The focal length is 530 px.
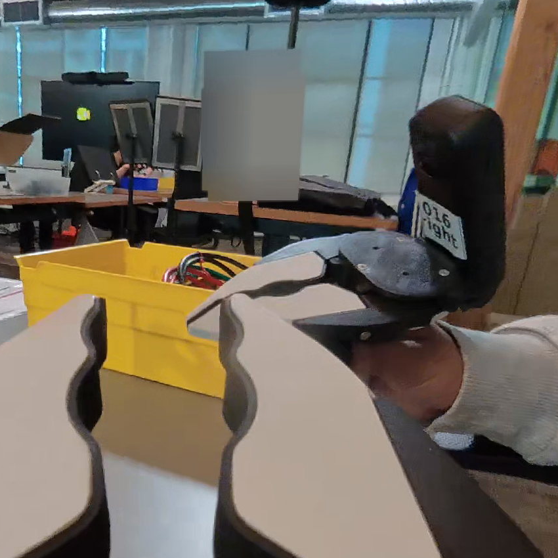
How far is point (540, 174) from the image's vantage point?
5470 millimetres

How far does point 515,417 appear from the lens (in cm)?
35.7

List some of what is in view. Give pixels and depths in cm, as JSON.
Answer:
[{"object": "yellow bin", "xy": [127, 319], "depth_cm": 47.9}]

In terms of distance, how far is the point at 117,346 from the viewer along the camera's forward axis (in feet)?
1.62

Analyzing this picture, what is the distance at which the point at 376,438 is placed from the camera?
8.7 centimetres

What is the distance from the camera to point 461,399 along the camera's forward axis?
1.139 ft

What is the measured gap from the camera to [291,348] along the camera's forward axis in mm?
107

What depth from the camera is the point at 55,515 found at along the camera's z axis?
0.210ft
